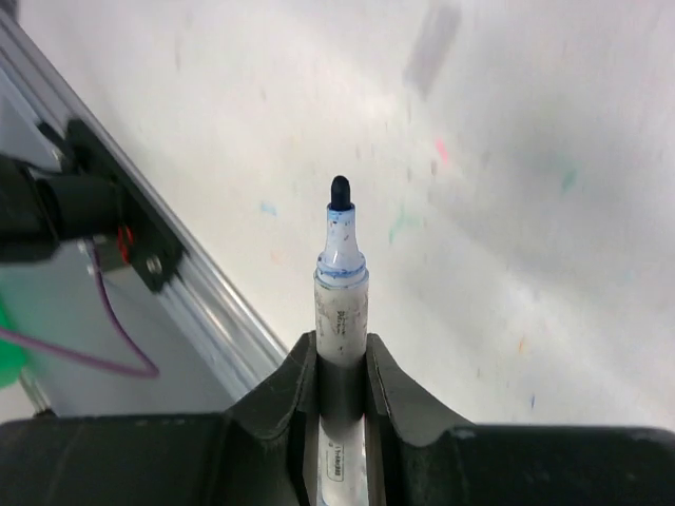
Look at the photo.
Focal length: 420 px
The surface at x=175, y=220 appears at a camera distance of 15 inches.
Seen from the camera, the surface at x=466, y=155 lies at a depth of 9 inches.
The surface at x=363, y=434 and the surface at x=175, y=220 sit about 12 inches from each other.
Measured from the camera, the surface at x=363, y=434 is 5 inches away.
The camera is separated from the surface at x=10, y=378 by 28 inches.
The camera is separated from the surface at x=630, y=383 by 8 inches.
